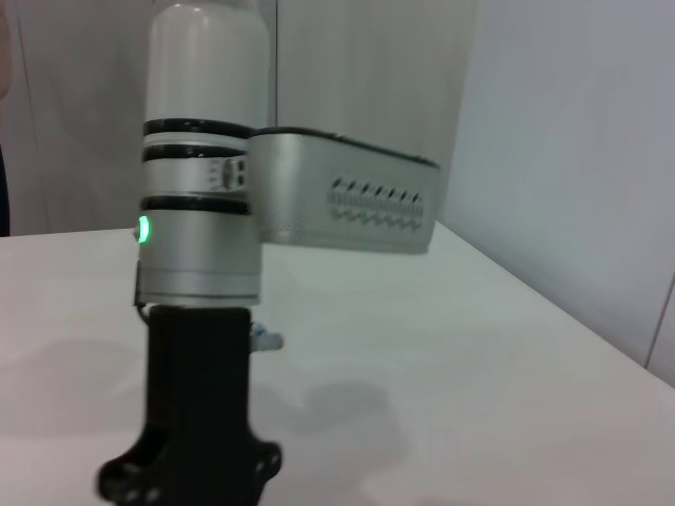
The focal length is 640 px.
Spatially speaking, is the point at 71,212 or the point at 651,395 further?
the point at 71,212

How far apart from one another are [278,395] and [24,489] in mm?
175

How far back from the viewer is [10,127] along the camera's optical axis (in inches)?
63.83

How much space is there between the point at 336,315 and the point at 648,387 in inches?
10.66

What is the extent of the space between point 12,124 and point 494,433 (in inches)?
61.53

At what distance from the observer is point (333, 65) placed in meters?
1.505

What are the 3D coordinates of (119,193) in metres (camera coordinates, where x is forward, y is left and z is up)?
(1.804, 0.631, 0.173)

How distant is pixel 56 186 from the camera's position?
1.724 m

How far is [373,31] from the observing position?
1.317m

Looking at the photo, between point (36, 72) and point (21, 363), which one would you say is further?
point (36, 72)

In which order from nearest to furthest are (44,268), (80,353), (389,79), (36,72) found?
1. (80,353)
2. (44,268)
3. (389,79)
4. (36,72)

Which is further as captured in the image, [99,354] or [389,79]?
[389,79]

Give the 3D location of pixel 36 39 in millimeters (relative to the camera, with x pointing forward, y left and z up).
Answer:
(1563, 747, 523)

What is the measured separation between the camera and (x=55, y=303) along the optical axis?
57.9cm

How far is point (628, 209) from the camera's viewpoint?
618mm

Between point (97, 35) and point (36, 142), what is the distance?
0.318m

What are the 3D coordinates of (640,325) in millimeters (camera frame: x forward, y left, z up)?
(619, -284, -68)

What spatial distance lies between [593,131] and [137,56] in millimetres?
1385

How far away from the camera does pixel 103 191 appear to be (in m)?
1.781

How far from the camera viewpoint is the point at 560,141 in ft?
2.257

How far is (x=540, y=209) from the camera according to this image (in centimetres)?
72.6

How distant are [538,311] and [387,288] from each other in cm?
15.1

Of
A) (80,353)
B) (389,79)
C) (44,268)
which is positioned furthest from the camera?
(389,79)
